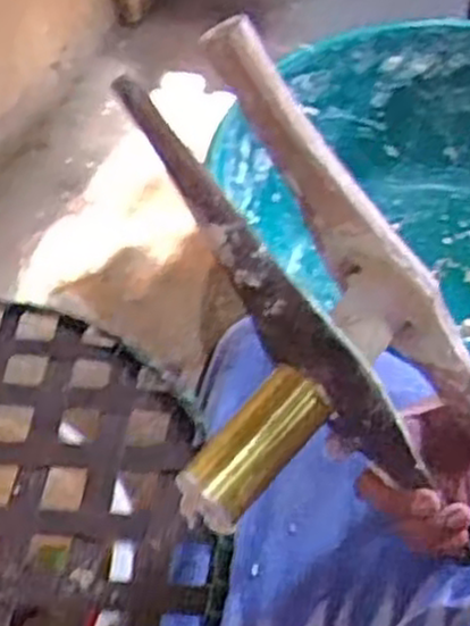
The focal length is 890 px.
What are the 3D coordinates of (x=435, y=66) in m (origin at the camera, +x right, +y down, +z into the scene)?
(0.217, -0.266, 0.960)

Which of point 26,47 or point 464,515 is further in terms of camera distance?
point 26,47

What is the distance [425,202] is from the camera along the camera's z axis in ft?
3.271

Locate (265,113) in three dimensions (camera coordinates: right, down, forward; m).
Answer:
(0.013, -0.086, 0.387)

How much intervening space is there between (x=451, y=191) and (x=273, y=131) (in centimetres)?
64.9

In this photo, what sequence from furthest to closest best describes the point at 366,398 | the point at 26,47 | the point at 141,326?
the point at 26,47, the point at 141,326, the point at 366,398

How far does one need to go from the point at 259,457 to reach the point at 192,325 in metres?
0.507

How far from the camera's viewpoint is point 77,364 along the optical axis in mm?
573

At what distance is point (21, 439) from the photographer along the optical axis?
559mm

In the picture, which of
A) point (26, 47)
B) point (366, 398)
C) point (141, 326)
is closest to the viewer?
point (366, 398)

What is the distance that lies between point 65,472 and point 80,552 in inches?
2.12

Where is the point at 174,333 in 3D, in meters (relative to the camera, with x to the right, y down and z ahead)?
(-0.061, 0.021, 0.903)

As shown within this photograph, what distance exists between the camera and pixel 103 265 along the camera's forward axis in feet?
3.238

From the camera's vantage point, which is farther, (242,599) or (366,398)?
(242,599)

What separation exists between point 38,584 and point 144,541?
0.061 m

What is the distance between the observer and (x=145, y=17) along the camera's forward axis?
3.897ft

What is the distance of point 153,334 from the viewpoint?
0.913 metres

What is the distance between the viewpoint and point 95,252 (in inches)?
39.24

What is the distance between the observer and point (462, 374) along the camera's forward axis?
452 mm

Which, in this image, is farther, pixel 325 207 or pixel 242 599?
pixel 242 599

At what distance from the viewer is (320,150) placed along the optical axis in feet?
1.279

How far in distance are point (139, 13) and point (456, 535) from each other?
92.1 cm

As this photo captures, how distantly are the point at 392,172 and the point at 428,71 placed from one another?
11.6 centimetres
